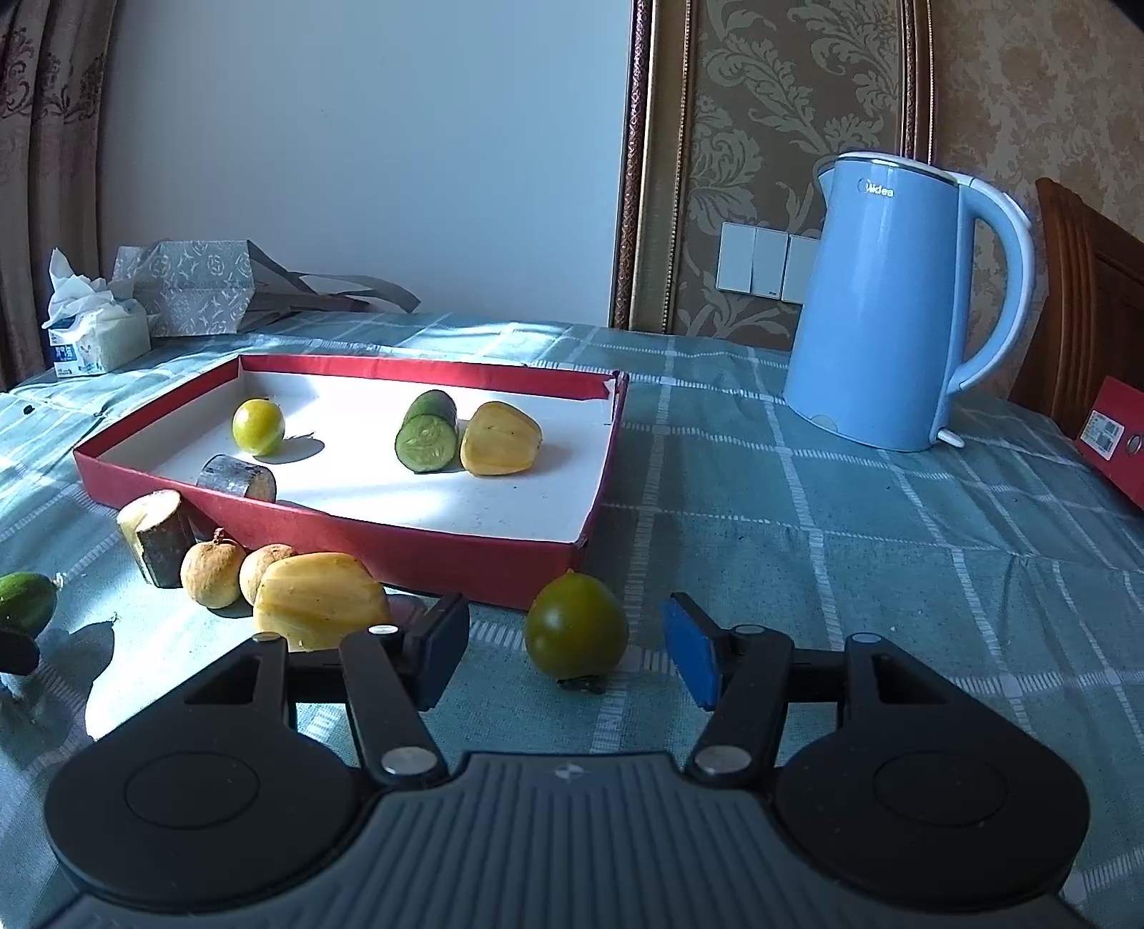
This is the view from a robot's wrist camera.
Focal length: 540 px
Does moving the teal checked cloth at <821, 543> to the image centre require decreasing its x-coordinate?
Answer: Yes
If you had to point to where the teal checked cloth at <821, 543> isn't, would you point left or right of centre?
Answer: Left
